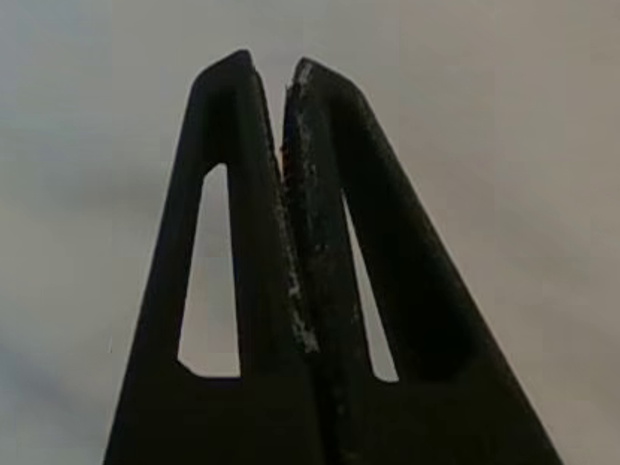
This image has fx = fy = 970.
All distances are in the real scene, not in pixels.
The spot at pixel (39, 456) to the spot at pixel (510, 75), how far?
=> 18.8cm
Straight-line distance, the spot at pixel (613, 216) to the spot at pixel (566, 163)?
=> 1.7cm
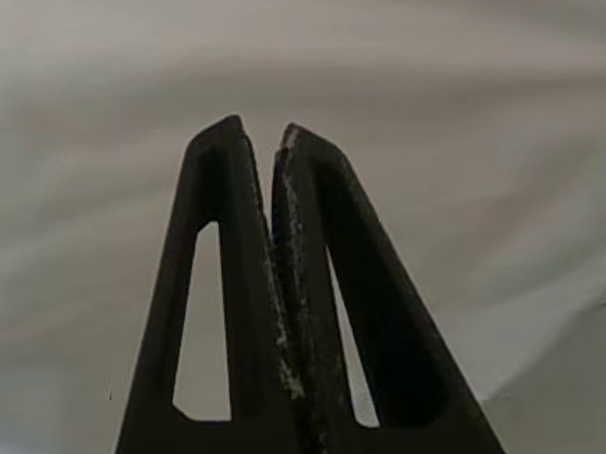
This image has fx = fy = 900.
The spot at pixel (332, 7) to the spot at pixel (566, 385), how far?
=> 72.0cm
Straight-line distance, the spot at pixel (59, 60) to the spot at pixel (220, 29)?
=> 4.1cm
